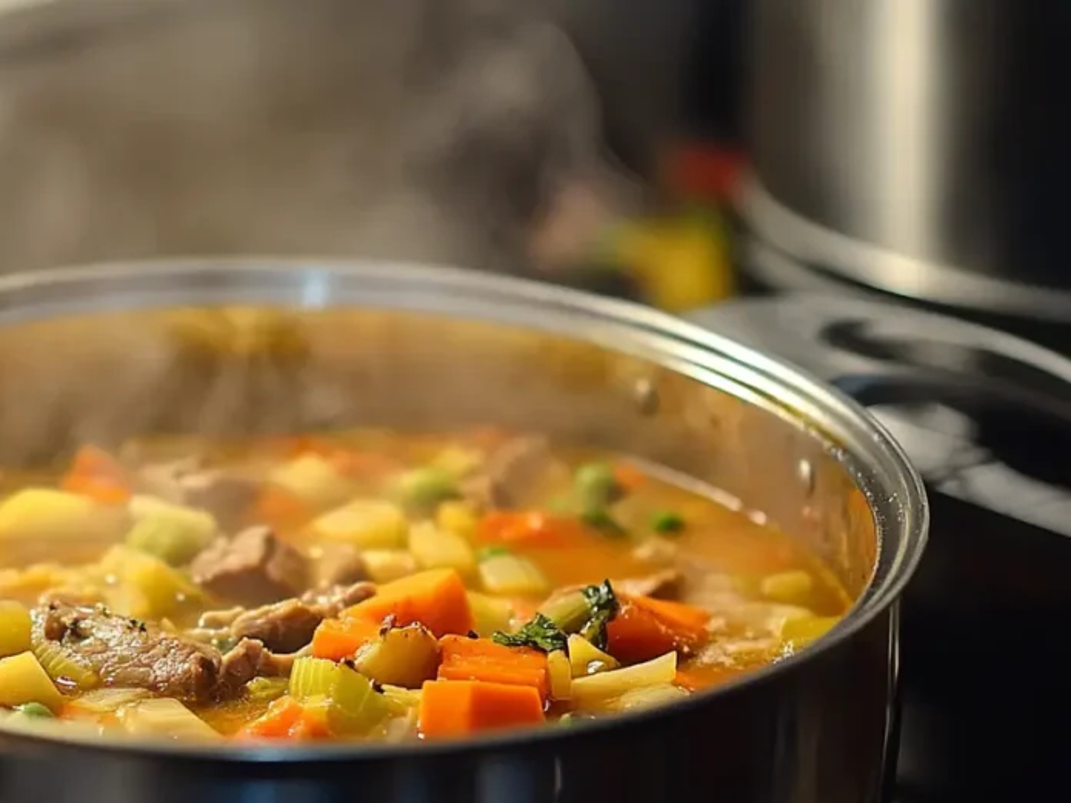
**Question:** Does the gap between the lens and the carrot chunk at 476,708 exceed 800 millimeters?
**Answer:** No.

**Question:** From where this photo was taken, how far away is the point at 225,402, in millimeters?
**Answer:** 689 millimeters.

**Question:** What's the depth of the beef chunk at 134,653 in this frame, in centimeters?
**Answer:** 56.3 centimeters.

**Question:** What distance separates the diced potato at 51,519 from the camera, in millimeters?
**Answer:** 648 millimeters.

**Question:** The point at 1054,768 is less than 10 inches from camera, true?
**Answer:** No.

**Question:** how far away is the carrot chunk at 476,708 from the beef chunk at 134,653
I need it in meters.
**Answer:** 0.076 meters.

